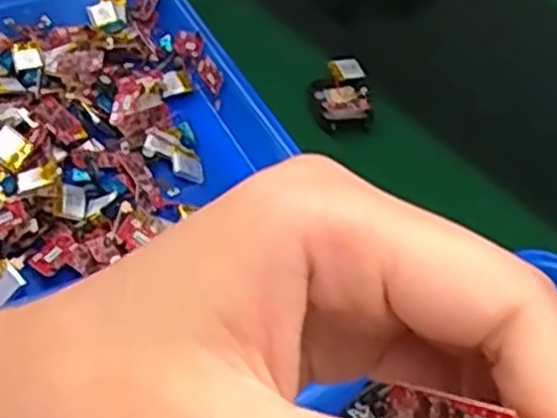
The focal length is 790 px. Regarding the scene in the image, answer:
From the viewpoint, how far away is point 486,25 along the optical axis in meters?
1.535

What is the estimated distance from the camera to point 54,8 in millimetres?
529

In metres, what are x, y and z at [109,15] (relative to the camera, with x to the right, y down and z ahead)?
(-0.116, -0.133, 0.529)

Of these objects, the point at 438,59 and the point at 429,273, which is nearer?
the point at 429,273

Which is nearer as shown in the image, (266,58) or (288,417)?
(288,417)

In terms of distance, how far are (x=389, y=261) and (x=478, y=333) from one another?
0.018 meters

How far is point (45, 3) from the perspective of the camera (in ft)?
1.729

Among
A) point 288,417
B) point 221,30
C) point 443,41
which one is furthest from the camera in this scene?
point 443,41

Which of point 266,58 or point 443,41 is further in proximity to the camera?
point 443,41

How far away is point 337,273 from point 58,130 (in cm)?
34.6

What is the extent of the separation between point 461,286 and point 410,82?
149.3 cm

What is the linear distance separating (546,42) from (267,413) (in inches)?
60.68

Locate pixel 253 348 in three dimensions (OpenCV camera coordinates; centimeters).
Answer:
(-0.4, 2.2, 12.9)

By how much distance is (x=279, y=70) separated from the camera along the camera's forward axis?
2.684 feet

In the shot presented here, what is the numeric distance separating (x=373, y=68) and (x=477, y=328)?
1.457 meters

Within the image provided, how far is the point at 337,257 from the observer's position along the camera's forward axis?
0.128 metres

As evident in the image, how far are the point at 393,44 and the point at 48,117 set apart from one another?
1177 mm

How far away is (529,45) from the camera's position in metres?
1.549

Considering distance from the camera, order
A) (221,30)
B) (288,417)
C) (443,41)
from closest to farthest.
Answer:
(288,417) < (221,30) < (443,41)

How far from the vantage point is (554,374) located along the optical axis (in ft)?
0.410

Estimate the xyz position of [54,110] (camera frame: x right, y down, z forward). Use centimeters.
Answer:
(-12.7, -5.6, 43.8)

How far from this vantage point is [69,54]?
18.54 inches

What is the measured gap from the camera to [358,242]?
0.418 feet
